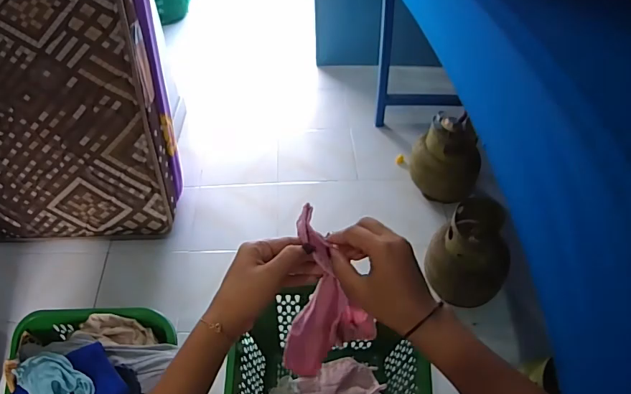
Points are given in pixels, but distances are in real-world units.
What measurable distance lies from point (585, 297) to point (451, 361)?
200mm

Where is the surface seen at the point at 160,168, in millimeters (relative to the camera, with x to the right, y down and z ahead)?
(-456, -89, 1256)

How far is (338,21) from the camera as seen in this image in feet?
5.796

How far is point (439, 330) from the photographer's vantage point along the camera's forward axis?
1.227 feet

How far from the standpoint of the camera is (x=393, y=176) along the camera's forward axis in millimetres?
1604

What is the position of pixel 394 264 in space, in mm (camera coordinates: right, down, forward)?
(71, 59, 386)

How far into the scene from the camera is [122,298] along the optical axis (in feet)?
4.153

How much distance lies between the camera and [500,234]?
45.37 inches

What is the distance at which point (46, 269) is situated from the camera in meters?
1.344

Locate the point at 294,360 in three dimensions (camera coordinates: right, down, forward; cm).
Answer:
(-2.8, 24.1, 62.6)

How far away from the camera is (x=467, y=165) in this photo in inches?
55.95

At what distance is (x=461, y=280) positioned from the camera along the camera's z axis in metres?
1.126

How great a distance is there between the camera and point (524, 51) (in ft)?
1.877
